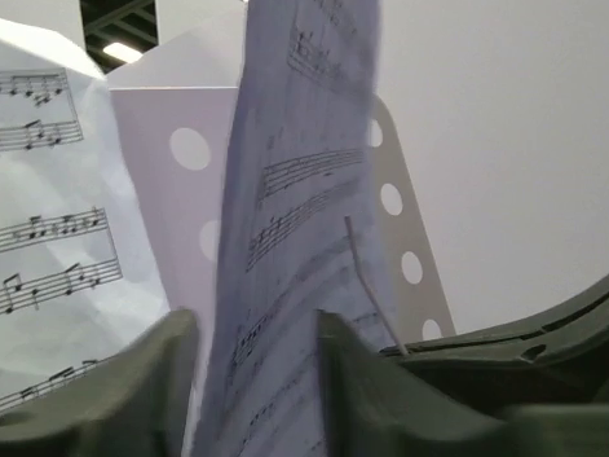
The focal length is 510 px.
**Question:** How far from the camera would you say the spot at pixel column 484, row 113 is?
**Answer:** 0.502 m

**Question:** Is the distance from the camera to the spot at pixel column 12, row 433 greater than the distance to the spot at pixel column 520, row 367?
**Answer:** no

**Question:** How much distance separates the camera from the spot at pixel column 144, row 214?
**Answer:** 0.205 m

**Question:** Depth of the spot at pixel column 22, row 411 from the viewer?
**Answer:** 0.074 m

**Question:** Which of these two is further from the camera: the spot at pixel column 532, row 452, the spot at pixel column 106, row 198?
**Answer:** the spot at pixel column 106, row 198

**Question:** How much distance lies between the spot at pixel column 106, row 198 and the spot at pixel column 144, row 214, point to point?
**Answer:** 0.020 m

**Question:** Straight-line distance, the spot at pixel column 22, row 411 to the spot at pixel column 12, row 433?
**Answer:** 0.018 m

